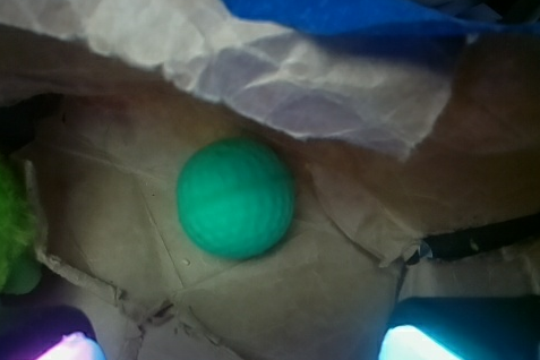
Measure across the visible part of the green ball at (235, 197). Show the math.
Actual size ≈ 4.0 cm
Endpoints: (235, 138), (235, 259)
Size in pixels = 259 - 138 = 121 px
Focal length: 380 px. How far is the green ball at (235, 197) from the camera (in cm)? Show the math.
Distance from the camera = focal length · actual size / size in pixels = 380 · 4.0 / 121 = 12.6 cm
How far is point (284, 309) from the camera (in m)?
0.128
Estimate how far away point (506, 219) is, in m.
0.085
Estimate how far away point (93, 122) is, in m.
0.139
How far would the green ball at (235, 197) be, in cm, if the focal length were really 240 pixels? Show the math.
Distance from the camera = focal length · actual size / size in pixels = 240 · 4.0 / 121 = 7.9 cm
